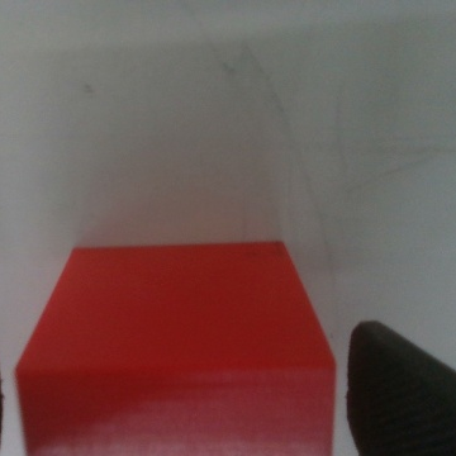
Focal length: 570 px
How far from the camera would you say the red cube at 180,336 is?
Approx. 10.8 cm.

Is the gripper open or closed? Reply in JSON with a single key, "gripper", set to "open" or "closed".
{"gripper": "open"}

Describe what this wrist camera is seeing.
A red block with flat faces sits on a pale grey-white surface that has some faint scratches and marks. A dark, ridged gripper finger shows at the lower right, and a sliver of something dark is at the left edge. The picture is a little blurry, and a soft reddish tint shows on the surface just beyond the block.

